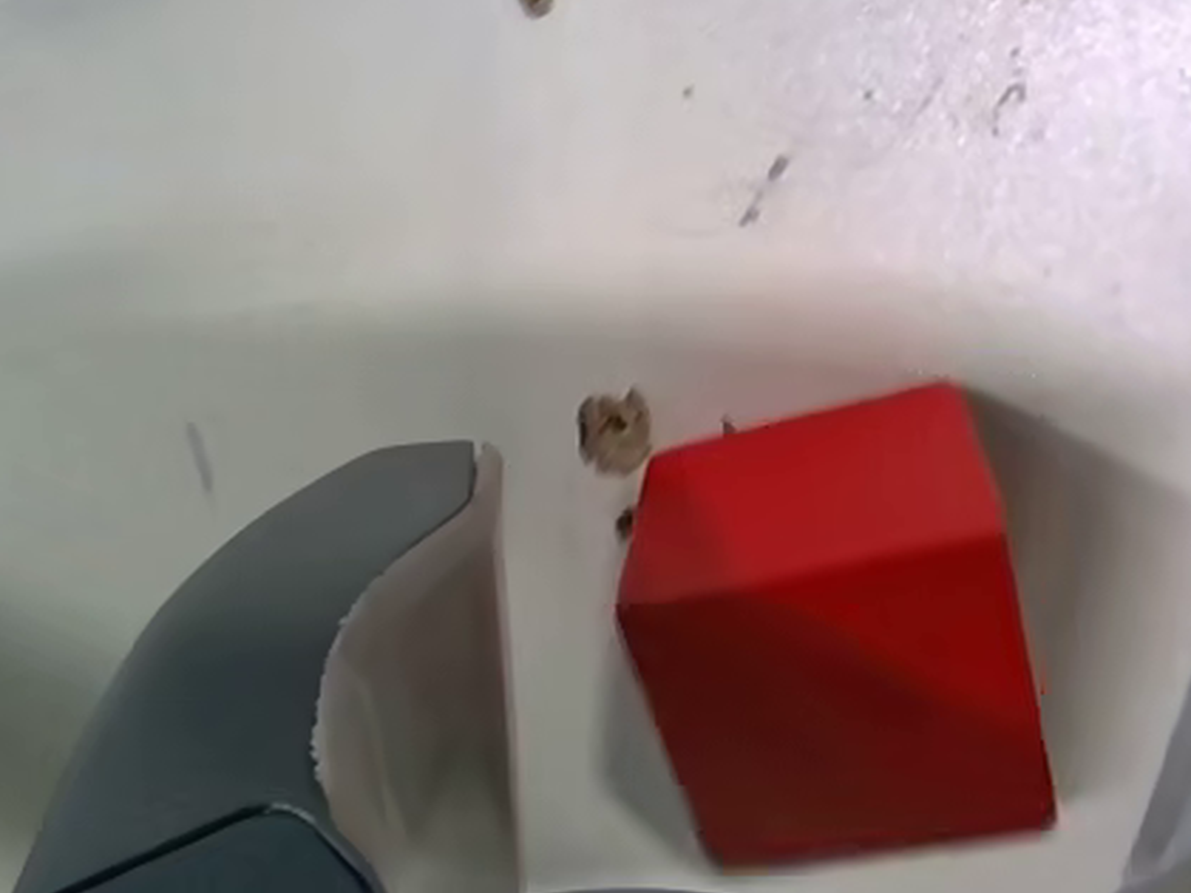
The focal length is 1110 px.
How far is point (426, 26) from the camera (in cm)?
13.2
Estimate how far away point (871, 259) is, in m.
0.134
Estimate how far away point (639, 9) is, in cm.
12.6
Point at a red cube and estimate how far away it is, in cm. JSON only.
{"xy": [815, 608], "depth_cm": 11.4}
